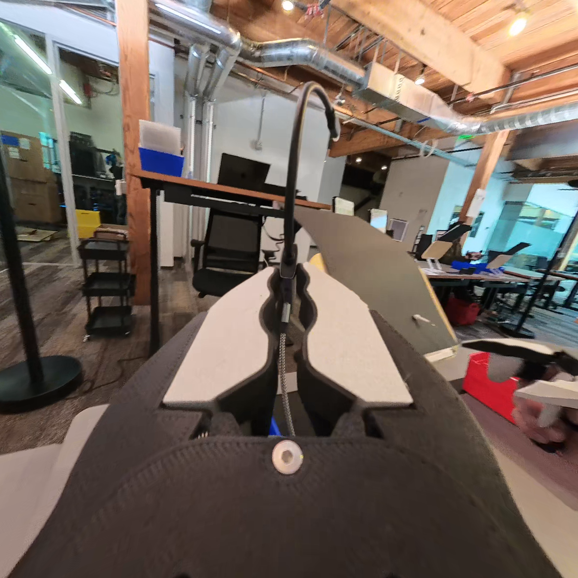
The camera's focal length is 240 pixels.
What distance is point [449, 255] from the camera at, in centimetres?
roughly 347.6 centimetres
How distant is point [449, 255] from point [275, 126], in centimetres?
roughly 348.6 centimetres
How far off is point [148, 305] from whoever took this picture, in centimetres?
roughly 245.0 centimetres
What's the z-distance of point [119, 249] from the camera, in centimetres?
roughly 165.6 centimetres
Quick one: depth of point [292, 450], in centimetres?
roughly 5.1 centimetres
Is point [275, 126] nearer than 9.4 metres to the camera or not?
yes
